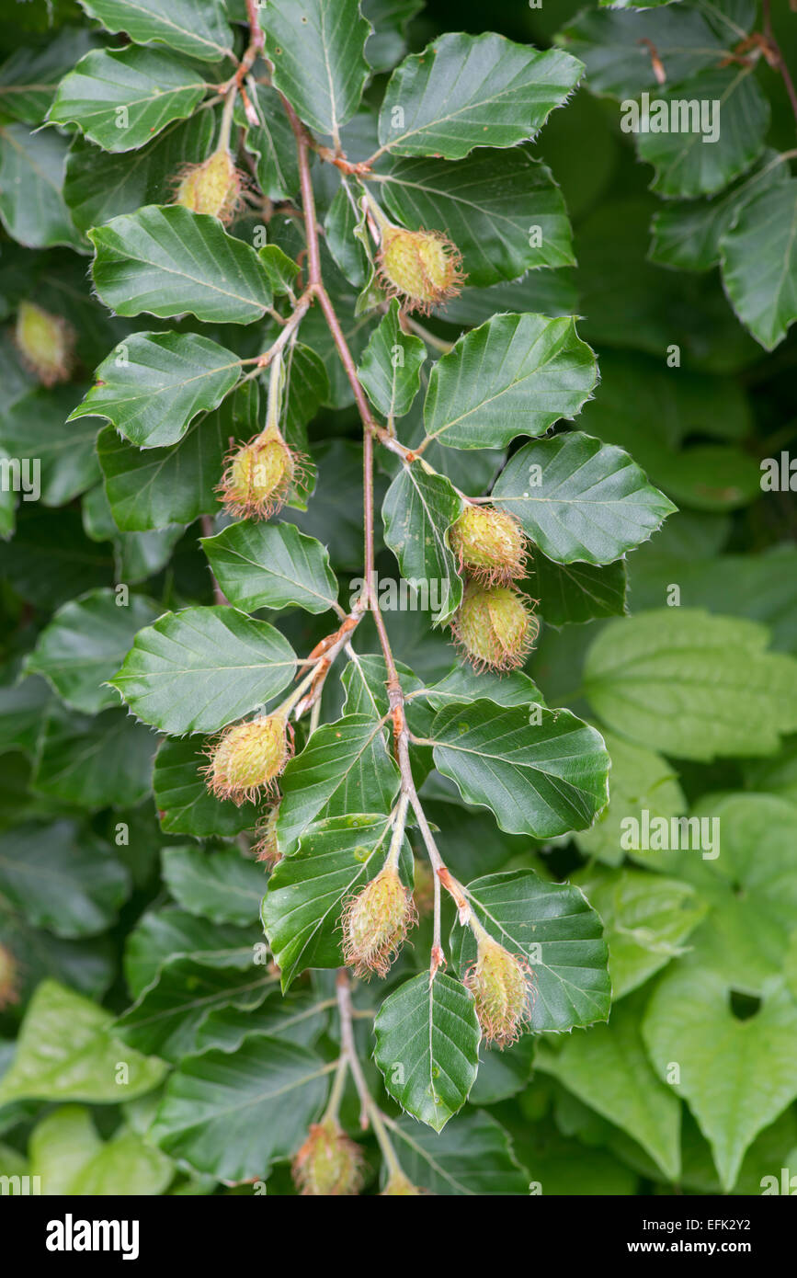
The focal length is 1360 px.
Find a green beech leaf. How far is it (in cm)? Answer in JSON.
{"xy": [472, 96], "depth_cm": 37.9}
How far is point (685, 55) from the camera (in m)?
0.480
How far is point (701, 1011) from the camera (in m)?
0.473
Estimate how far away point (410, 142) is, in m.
0.382
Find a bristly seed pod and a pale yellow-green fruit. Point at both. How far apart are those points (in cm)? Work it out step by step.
Bristly seed pod: at (499, 990), depth ≈ 33.2 cm
Pale yellow-green fruit: at (495, 626), depth ≈ 35.4 cm
Difference in the image plane ≈ 8.9 cm
Depth difference = 35.4 - 33.2 = 2.2 cm
Straight-line distance = √(difference in the image plane² + depth difference²) = √(8.9² + 2.2²) = 9.2 cm
